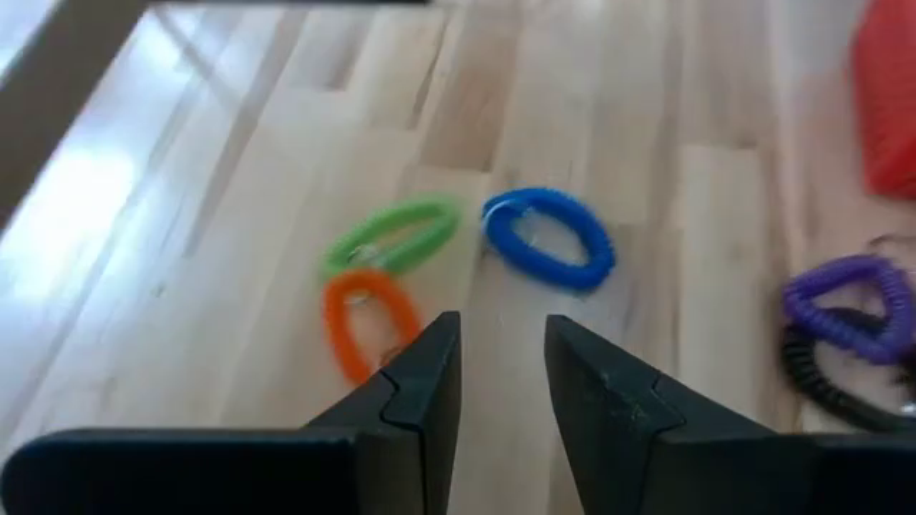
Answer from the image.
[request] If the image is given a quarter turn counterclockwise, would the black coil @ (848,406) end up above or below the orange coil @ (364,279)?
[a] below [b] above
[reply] [b] above
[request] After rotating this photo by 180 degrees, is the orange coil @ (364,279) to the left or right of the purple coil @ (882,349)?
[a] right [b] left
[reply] [a] right
